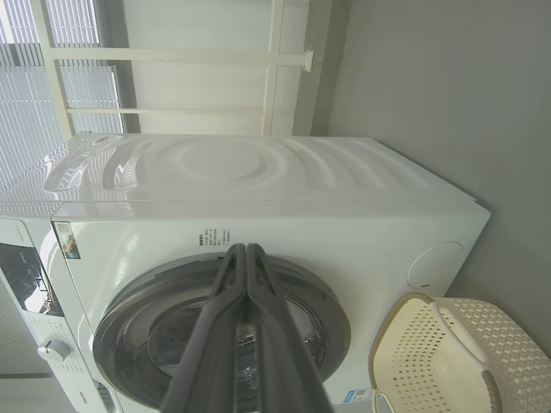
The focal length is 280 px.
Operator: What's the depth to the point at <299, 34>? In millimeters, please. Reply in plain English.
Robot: The depth is 1013 millimetres.
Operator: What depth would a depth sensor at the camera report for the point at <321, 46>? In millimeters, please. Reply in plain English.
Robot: It's 932 millimetres away.
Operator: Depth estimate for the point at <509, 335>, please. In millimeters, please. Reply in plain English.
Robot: It's about 413 millimetres away.
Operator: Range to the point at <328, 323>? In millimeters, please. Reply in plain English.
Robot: Estimated at 469 millimetres.
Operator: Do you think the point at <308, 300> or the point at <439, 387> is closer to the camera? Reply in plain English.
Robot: The nearer one is the point at <308, 300>.
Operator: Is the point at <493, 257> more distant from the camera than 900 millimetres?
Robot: no
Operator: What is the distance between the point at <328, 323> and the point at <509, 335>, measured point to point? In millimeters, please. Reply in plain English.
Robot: approx 242 millimetres
